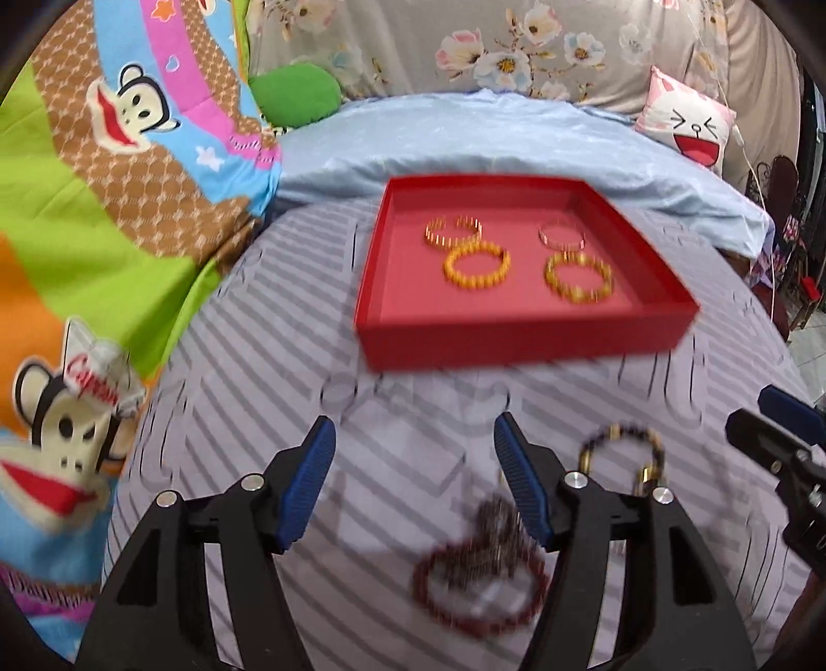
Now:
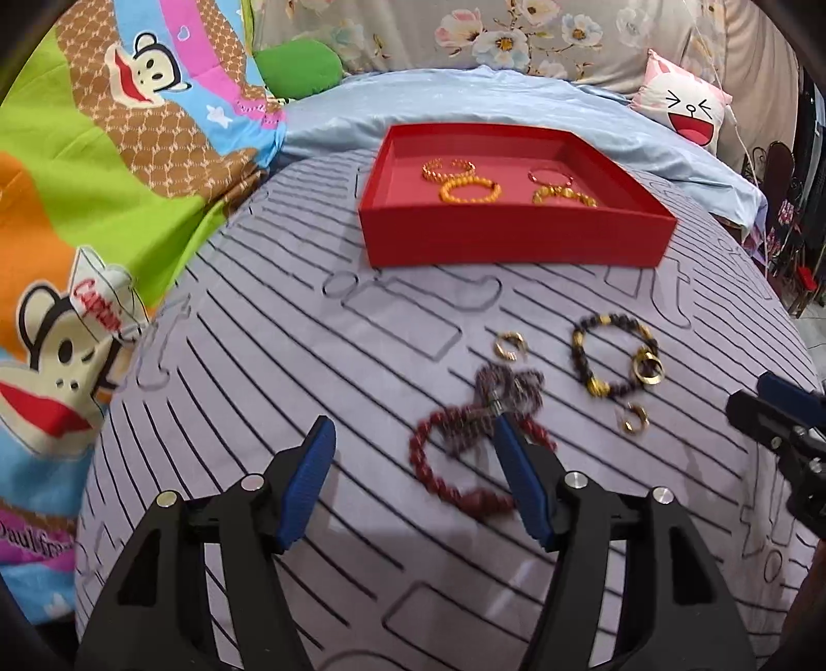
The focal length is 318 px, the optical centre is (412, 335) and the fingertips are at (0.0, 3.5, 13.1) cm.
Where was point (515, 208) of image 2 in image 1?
[528, 322]
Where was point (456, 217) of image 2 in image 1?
[463, 333]
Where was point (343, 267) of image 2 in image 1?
[341, 369]
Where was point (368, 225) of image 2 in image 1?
[366, 339]
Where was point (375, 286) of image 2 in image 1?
[376, 398]
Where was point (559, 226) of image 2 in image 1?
[575, 333]
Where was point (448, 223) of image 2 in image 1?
[453, 335]
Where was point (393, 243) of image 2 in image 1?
[394, 352]
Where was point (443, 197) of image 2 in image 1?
[447, 273]
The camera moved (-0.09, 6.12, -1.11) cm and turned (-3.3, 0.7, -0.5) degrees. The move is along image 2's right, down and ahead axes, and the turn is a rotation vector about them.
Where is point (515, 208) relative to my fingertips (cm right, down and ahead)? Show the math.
Same point in image 1: (528, 322)
Lens distortion: too large to triangulate
Depth by eye: about 17.8 cm
Right of the camera: about 6.4 cm
Down from the camera: about -7.8 cm
From the fingertips = (right, down, depth) - fingertips = (6.4, -7.8, 17.8) - (0.0, 3.5, 13.1) = (6.4, -11.3, 4.7) cm
Is that point where the fingertips would close? no
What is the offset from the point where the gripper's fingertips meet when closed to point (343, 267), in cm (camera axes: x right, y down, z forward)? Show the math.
Same point in image 1: (341, 369)
Lens distortion: small
Corrected for the turn = (341, 369) rotated by (3.3, -0.7, 0.5) degrees = (337, 350)
Disparity in y = 350 - 267 = 83 px
Pixels from centre = 350 - 335 = 15 px
Depth = (focal length * move down - pixels from centre * move ahead) / disparity = (318 * 6.12 - 15 * (-1.11)) / 83 = (1946.16 - (-16.65)) / 83 = 1962.81 / 83 = 23.6 cm
Right of the camera: about -5.3 cm
Down from the camera: about -5.3 cm
From the fingertips = (right, down, depth) - fingertips = (-5.3, -5.3, 23.6) - (0.0, 3.5, 13.1) = (-5.3, -8.8, 10.5) cm
Is that point where the fingertips would close? no
